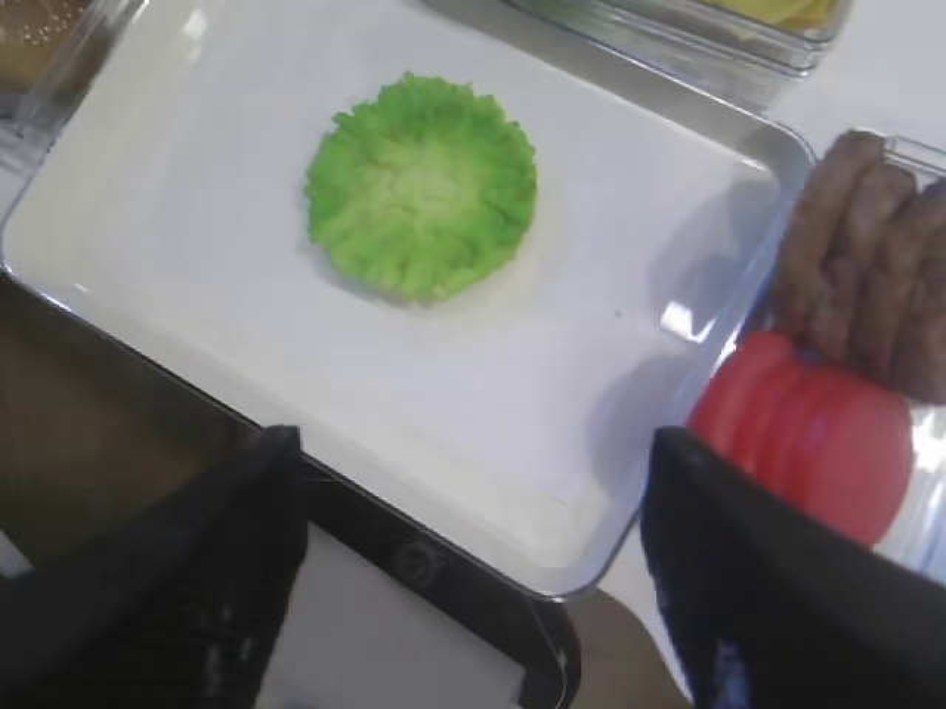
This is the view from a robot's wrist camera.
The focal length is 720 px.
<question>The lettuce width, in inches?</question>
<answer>4.5 in.</answer>
